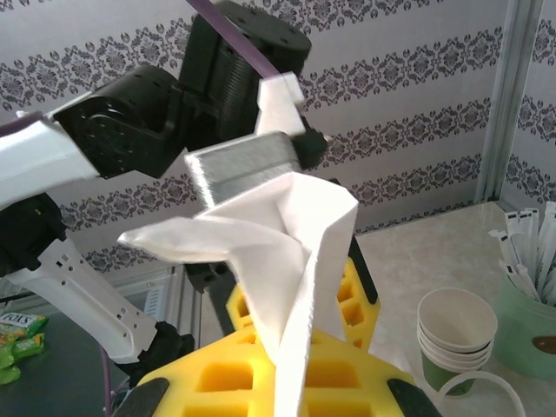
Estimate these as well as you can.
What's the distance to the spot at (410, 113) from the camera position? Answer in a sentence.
The spot at (410, 113) sits 706 mm from the camera.
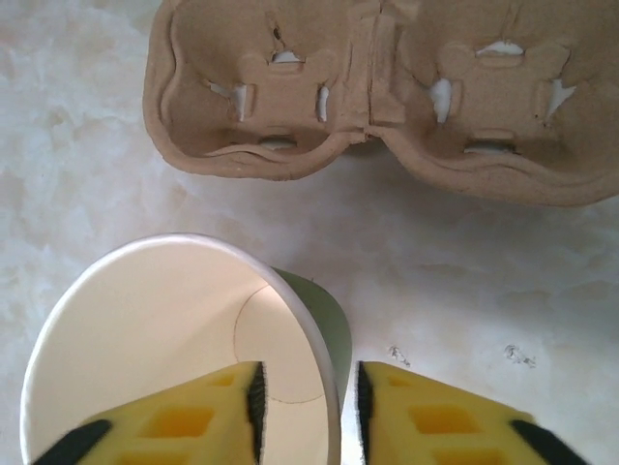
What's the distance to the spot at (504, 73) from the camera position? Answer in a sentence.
The spot at (504, 73) sits 180 mm from the camera.
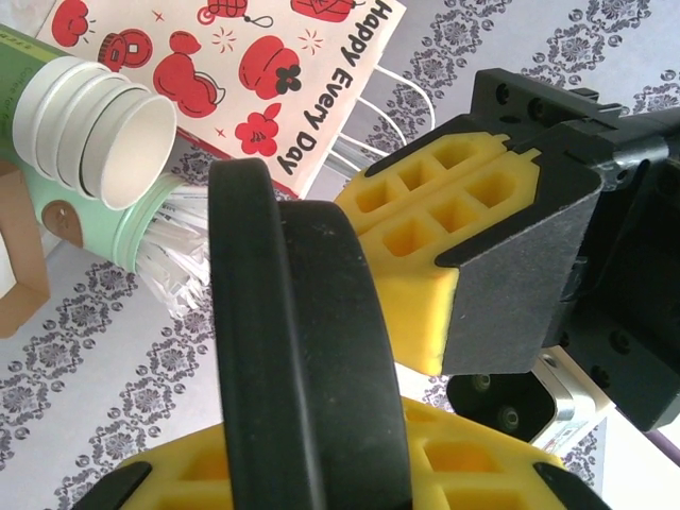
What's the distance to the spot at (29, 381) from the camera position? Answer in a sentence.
The spot at (29, 381) sits 514 mm from the camera.
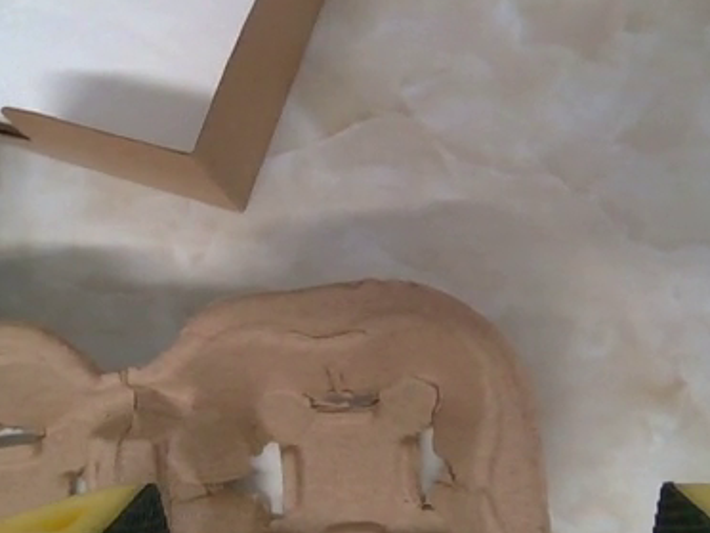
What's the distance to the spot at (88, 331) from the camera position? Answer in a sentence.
The spot at (88, 331) sits 257 mm from the camera.
